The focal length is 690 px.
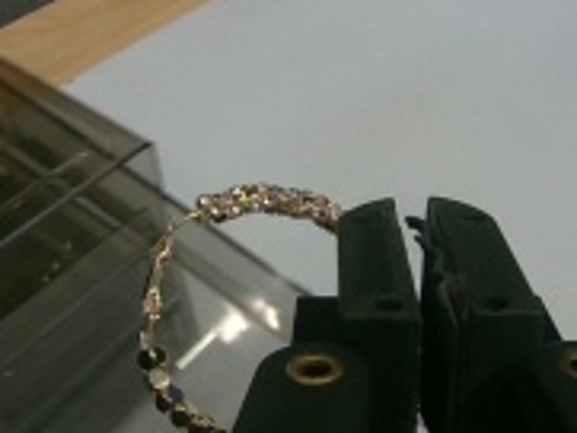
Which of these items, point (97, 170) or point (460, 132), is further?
point (460, 132)

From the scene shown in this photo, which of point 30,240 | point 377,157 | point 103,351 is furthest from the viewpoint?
point 377,157

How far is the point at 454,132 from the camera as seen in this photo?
1.106 feet

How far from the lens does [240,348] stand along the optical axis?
260 mm

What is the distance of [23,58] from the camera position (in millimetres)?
418

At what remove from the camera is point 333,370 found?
0.224 ft

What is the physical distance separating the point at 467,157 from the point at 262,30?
0.145m

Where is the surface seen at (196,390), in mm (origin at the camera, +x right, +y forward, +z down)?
(-33, 250, 63)

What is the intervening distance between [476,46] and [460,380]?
340 millimetres

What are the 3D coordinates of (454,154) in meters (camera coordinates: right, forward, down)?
(0.080, 0.327, -0.030)

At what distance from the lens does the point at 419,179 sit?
0.318 m

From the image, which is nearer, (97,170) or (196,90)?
(97,170)

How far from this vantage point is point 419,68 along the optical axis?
37.2 centimetres

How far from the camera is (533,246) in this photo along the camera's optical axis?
289mm

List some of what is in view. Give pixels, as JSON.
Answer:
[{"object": "beaded gold bracelet", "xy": [196, 316]}]

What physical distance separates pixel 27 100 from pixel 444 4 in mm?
284

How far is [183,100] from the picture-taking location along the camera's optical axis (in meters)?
0.359

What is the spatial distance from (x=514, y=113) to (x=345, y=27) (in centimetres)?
11.2
